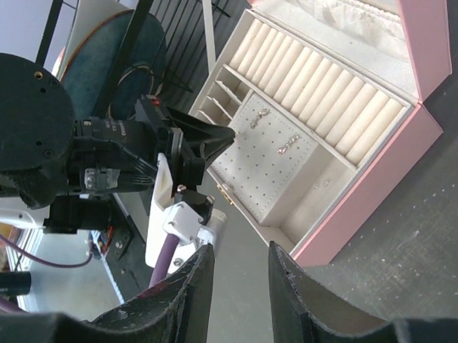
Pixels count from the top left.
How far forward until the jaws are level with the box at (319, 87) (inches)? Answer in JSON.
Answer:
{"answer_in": 8.0}
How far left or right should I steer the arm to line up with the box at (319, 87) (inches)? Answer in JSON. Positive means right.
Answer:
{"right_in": 2.8}
